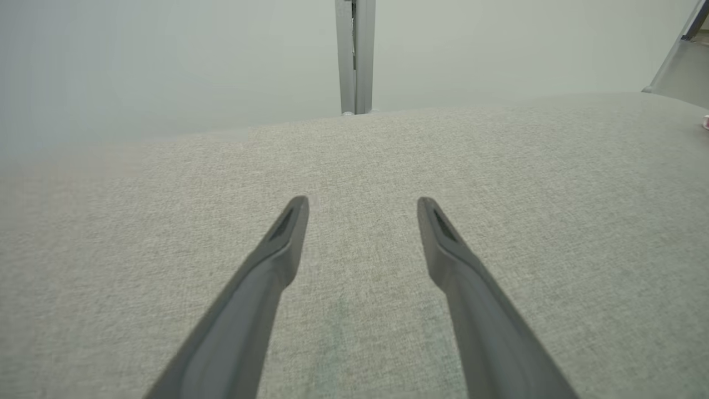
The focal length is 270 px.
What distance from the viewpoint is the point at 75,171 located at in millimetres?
254

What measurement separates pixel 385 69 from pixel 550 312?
1.842ft

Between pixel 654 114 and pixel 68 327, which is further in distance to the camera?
pixel 654 114

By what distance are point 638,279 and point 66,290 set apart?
0.34 metres

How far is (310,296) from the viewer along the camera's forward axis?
0.15 meters

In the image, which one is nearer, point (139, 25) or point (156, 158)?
point (156, 158)

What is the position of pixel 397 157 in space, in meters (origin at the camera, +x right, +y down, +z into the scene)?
(0.040, -0.039, 0.251)

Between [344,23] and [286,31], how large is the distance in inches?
4.41

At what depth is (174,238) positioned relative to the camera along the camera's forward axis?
0.600ft

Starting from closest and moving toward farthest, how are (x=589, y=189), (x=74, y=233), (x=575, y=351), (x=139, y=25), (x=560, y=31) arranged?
1. (x=575, y=351)
2. (x=74, y=233)
3. (x=589, y=189)
4. (x=139, y=25)
5. (x=560, y=31)

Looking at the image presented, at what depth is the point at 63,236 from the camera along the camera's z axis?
0.613 feet

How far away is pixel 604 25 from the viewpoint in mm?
623

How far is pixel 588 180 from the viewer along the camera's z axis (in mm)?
218

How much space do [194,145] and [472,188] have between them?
0.28 m

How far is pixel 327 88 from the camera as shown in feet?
1.90

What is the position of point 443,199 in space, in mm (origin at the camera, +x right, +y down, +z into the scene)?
(68, 0, 205)

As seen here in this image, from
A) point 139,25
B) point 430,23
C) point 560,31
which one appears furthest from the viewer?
point 560,31

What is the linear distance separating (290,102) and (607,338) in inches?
23.17

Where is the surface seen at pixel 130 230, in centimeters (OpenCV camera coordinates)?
(-15.9, 2.2, 19.0)

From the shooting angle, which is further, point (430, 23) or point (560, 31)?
point (560, 31)

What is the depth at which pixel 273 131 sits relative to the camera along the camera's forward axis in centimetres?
31.3

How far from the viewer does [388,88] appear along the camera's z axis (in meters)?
0.61

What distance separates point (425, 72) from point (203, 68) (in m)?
0.46
